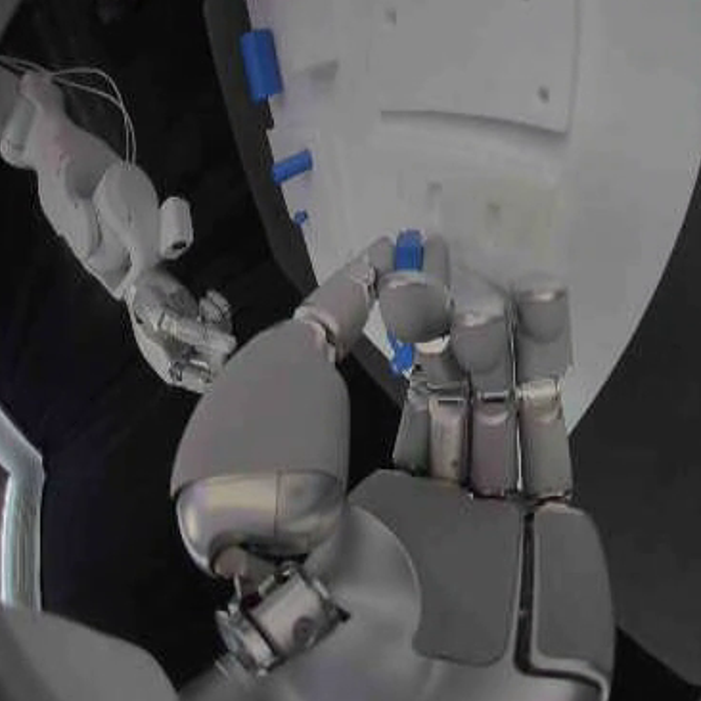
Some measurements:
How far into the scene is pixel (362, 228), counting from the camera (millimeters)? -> 219
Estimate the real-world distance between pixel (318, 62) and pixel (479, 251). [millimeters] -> 153
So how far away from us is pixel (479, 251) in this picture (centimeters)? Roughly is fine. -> 12
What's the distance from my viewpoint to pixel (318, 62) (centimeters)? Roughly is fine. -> 14
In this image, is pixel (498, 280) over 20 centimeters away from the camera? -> No
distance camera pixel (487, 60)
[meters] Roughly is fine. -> 0.07
